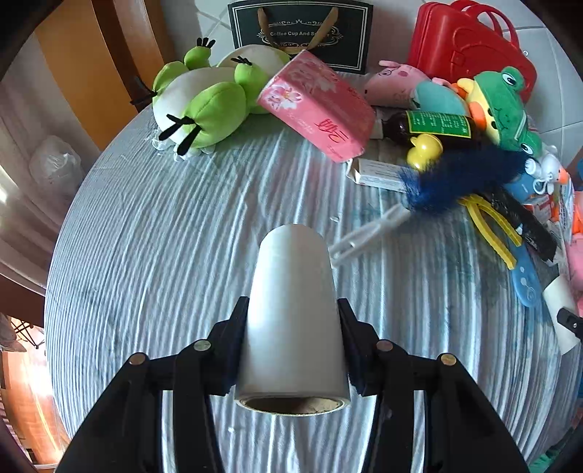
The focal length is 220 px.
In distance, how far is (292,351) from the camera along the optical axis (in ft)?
0.26

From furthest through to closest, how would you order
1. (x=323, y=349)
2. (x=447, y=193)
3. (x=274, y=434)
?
(x=447, y=193), (x=274, y=434), (x=323, y=349)

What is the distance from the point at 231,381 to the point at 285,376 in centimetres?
2.1

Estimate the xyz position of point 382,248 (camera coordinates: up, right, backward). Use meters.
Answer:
(-0.005, 0.086, -0.197)

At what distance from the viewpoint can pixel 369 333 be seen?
0.284 feet

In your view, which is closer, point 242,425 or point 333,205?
point 242,425

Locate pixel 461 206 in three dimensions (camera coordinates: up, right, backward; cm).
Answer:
(4.5, 20.6, -21.0)

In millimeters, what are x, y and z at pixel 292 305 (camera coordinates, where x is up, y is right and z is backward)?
(-27, 1, -95)

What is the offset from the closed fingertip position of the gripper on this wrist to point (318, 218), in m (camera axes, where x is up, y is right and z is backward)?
(0.059, 0.028, -0.089)

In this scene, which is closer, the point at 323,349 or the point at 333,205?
the point at 323,349

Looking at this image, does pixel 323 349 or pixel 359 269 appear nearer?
pixel 323 349

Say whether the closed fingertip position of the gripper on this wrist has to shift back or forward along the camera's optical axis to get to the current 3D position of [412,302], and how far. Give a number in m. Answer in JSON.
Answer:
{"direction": "forward", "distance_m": 0.044}

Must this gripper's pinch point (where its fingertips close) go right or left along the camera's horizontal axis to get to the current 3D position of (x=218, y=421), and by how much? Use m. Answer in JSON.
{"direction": "left", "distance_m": 0.062}

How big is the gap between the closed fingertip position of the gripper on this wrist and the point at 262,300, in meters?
0.03

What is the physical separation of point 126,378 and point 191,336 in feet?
0.42

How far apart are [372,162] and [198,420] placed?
0.838 ft

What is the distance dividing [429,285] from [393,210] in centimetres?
8.1

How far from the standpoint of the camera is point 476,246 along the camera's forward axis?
18.9cm

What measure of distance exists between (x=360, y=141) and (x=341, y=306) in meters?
0.18

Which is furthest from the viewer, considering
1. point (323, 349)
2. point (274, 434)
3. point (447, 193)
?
point (447, 193)

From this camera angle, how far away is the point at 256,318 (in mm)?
95

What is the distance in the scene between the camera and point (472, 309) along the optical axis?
0.16 metres

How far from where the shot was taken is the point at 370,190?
0.752ft

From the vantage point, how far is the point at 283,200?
0.758ft

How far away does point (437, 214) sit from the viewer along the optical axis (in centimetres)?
20.8

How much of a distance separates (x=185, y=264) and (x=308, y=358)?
170mm

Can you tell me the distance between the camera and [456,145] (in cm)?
19.8
